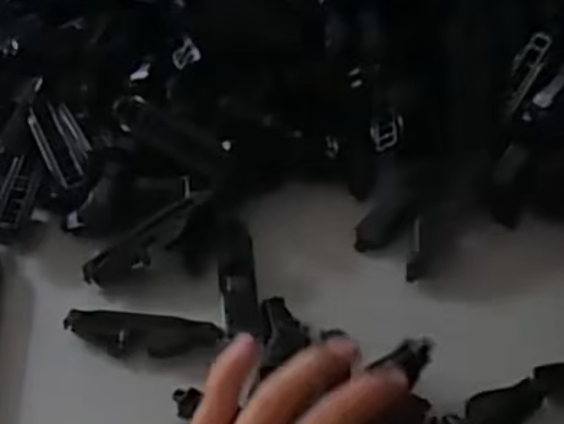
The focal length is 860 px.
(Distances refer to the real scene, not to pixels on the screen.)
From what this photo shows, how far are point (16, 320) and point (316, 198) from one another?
0.187 m

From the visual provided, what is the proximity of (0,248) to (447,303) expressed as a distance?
246 mm

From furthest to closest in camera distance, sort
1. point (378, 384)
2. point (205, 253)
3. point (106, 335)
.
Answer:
point (205, 253)
point (106, 335)
point (378, 384)

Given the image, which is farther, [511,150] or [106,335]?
[511,150]

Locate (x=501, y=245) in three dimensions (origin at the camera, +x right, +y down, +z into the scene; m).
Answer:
(0.120, 0.021, 0.503)

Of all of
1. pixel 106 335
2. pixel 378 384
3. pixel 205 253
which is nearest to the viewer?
pixel 378 384

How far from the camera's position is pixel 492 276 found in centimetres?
49.4

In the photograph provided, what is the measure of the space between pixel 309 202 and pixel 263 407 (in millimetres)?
191

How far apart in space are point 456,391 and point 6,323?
232mm

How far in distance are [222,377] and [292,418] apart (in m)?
0.038

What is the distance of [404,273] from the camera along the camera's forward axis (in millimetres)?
480

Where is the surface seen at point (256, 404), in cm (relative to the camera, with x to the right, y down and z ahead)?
(-1.0, 7.8, 34.3)

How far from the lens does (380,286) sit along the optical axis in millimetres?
476

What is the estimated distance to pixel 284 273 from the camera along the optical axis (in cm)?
48.0

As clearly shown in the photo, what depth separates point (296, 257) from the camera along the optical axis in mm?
489

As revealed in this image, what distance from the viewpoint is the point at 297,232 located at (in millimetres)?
500

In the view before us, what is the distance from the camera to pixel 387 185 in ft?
1.669

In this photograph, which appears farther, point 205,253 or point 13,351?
point 205,253

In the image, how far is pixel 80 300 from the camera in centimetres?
45.8

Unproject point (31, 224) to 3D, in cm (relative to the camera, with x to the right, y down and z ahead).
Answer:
(-14.7, 0.7, 49.1)

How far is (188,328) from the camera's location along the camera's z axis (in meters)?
0.433

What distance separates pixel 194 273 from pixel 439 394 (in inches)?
5.68
